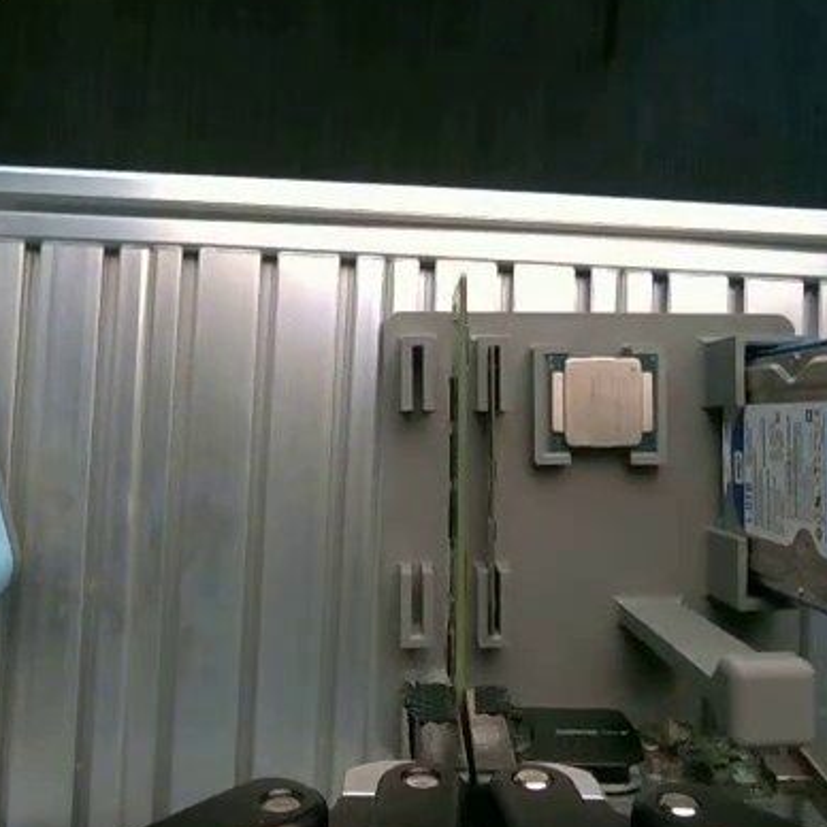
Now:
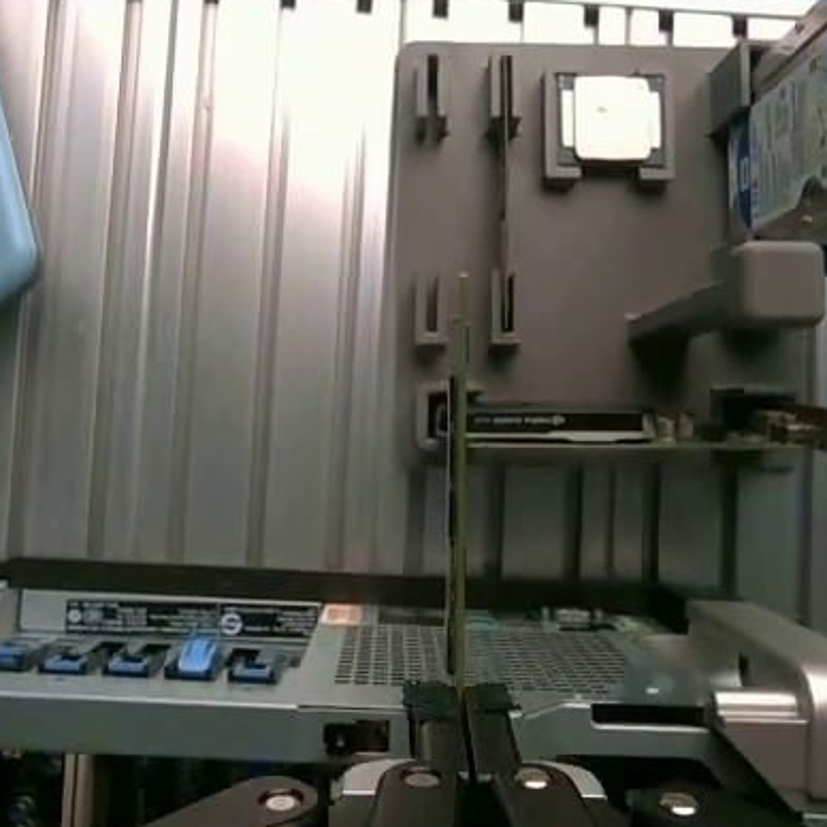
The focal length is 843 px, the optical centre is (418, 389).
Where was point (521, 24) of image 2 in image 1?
[510, 284]
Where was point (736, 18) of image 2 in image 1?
[733, 276]
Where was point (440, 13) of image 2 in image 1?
[427, 273]
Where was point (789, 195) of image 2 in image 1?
[783, 527]
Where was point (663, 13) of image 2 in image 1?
[657, 273]
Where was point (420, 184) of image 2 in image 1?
[406, 465]
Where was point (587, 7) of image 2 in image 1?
[578, 268]
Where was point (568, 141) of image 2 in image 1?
[557, 427]
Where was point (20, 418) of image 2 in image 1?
[0, 705]
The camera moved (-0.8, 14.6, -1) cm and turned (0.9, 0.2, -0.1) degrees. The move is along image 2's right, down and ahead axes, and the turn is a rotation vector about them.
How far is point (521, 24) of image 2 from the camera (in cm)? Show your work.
In image 1: (510, 284)
Lens distortion: small
Without the rotation = (510, 284) rotated by (-0.9, -0.2, 0.1) degrees = (507, 298)
Disparity in y = 298 − 24 = 274 px
Pixels from centre = 298 − 389 = -91 px
Depth = (focal length × move down − pixels from centre × move ahead) ÷ disparity = (843 × 14.6 − (-91) × (-1)) ÷ 274 = (12307.8 − 91) ÷ 274 = 12216.8 ÷ 274 = 44.6 cm
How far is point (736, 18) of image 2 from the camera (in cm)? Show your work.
In image 1: (733, 276)
Lens distortion: small
Without the rotation = (733, 276) rotated by (-0.9, -0.2, 0.1) degrees = (729, 290)
Disparity in y = 290 − 18 = 272 px
Pixels from centre = 290 − 389 = -99 px
Depth = (focal length × move down − pixels from centre × move ahead) ÷ disparity = (843 × 14.6 − (-99) × (-1)) ÷ 272 = (12307.8 − 99) ÷ 272 = 12208.8 ÷ 272 = 44.9 cm
